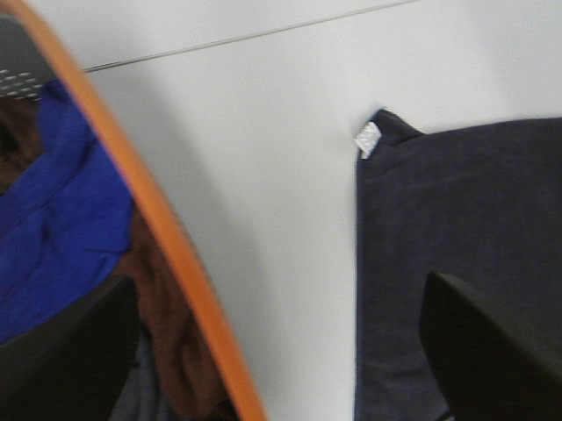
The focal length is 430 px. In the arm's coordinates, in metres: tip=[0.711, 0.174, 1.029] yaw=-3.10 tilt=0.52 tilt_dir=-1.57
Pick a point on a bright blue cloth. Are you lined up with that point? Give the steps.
Bright blue cloth: at (65, 212)
Where the gripper would land: (263, 271)
Offset right in the picture ≈ -0.166 m
Offset up in the picture ≈ 0.048 m
Picture right, in the arm's axes = (cos(yaw), sin(yaw)) = (cos(-3.10), sin(-3.10)) = (-0.999, -0.042)
Picture up, in the arm's axes = (-sin(yaw), cos(yaw)) = (0.042, -0.999)
Move = offset right × picture right + offset up × picture up = -0.166 × (-0.999, -0.042) + 0.048 × (0.042, -0.999) = (0.168, -0.041) m
Goal = tip + move = (0.711, 0.174) + (0.168, -0.041) = (0.879, 0.133) m
Distance to move = √(0.168² + (-0.041)²) = 0.173 m
Lined up (within 0.02 m)? 0.173 ≥ 0.02, so no
